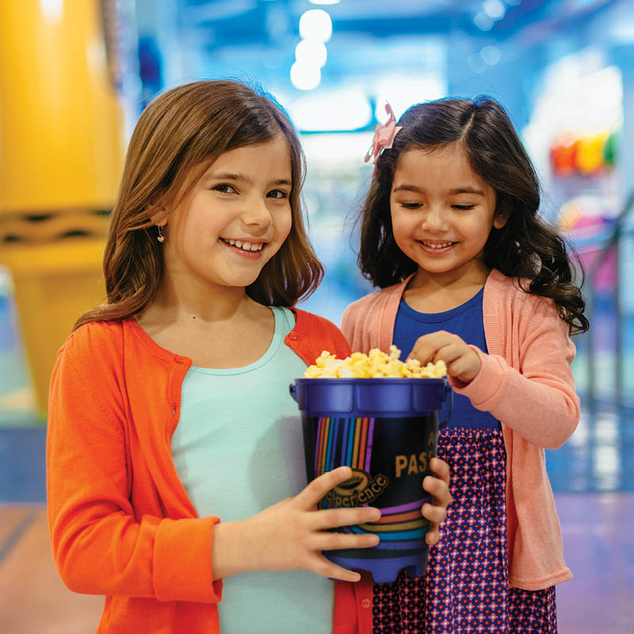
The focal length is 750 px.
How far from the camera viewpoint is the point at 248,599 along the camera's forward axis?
3.27 ft

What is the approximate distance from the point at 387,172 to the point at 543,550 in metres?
0.74

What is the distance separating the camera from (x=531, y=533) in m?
1.27

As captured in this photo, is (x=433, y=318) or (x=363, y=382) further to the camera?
(x=433, y=318)

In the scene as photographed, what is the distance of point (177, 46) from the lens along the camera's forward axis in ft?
29.1

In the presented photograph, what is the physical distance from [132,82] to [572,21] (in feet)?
19.0

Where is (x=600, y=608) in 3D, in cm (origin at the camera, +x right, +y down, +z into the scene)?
(78, 80, 207)

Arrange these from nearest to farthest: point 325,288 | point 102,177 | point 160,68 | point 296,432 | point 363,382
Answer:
point 363,382
point 296,432
point 102,177
point 160,68
point 325,288

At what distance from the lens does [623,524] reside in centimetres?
267

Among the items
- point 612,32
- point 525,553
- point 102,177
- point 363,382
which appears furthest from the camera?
point 612,32

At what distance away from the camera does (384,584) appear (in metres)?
1.26

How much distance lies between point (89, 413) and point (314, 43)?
8352mm

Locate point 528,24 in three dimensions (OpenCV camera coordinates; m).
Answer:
(2.40, -3.32, 8.49)

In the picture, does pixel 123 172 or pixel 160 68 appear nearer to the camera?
pixel 123 172

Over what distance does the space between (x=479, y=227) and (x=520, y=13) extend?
8009mm

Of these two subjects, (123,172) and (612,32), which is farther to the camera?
(612,32)

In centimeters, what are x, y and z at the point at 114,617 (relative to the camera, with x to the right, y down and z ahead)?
(-26, 38, 95)

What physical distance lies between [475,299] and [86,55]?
3.41 m

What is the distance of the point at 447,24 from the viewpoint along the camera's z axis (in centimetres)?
880

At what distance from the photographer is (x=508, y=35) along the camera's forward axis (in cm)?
877

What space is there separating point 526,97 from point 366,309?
8584 mm

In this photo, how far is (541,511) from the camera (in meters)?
1.27

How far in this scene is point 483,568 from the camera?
1.25m
